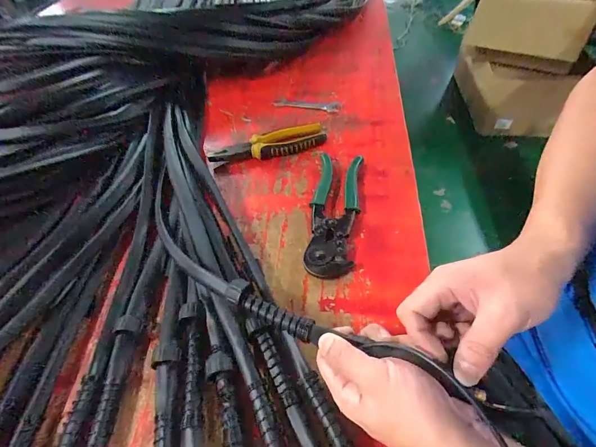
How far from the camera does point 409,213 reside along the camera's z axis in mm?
448

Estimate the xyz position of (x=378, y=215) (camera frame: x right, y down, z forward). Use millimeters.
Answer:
(112, -11, 453)

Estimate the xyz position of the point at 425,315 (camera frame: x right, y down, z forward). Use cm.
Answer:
(10.7, 7.7, 27.1)

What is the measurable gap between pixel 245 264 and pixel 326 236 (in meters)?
0.110

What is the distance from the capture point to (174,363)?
325 millimetres

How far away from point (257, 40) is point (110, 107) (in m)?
0.332

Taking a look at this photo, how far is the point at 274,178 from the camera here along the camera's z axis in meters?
0.519

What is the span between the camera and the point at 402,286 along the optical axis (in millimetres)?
383

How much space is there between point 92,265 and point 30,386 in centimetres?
14.9

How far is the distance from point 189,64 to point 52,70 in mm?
285

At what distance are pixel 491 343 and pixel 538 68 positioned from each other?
5.963 feet

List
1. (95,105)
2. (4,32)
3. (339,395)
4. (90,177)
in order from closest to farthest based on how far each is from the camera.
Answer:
(339,395) < (90,177) < (95,105) < (4,32)

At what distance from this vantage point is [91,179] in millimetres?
521

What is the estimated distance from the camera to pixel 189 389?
31.1 centimetres

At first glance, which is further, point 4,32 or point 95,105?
point 4,32

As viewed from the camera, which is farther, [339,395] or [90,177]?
[90,177]

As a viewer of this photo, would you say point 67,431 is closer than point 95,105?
Yes

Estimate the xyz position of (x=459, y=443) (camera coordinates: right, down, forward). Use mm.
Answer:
(105, 143, 212)

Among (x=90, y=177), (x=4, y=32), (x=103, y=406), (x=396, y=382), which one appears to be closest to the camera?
(x=396, y=382)

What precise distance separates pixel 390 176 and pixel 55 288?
480 mm

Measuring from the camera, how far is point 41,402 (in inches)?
12.94

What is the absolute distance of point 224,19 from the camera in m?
0.659

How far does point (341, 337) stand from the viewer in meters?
0.290
